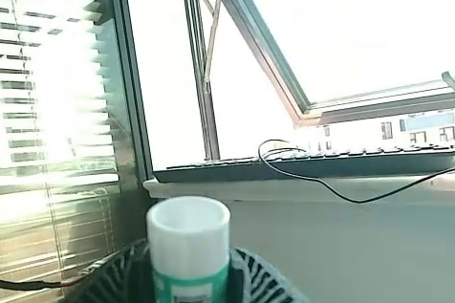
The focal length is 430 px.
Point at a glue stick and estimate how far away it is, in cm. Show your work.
Location: (189, 298)
Edges: (155, 298), (226, 298)
Size in the image = 226 - 155 = 71 px
Actual size: about 1.9 cm
Distance = focal length * actual size / size in the image = 430 * 1.9 / 71 = 11.5 cm
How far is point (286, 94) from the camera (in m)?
1.106
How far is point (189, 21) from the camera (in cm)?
92.4
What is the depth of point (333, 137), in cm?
110.6
